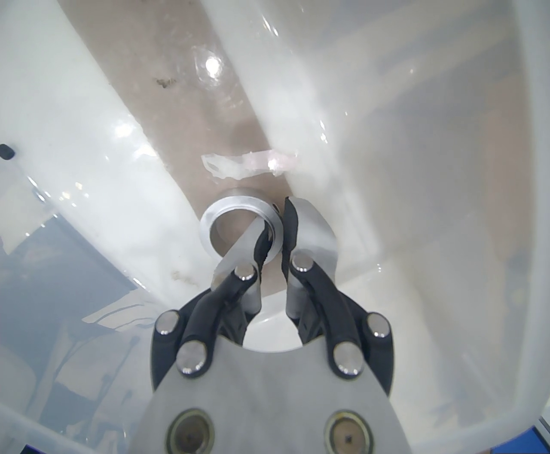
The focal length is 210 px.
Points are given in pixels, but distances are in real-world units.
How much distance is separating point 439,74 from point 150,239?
189 mm

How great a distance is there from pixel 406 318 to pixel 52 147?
0.923 feet

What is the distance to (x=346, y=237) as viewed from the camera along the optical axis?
135 millimetres

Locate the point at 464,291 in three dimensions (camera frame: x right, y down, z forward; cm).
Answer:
(15.6, 6.2, 16.1)

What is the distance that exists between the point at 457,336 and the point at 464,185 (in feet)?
0.54

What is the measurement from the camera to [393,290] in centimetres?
16.0

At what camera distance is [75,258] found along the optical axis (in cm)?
14.0

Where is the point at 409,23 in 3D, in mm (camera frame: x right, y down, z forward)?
(61, -88, 87)

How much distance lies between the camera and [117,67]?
0.09 meters

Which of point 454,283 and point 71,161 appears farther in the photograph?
point 454,283

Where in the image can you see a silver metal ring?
(232, 203)

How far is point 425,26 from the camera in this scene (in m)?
0.09

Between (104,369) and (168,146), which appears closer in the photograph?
(168,146)

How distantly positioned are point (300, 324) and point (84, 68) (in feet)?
0.52

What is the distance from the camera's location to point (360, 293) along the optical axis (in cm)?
16.0

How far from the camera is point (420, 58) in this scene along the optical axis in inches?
3.66

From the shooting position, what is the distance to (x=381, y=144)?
0.358ft
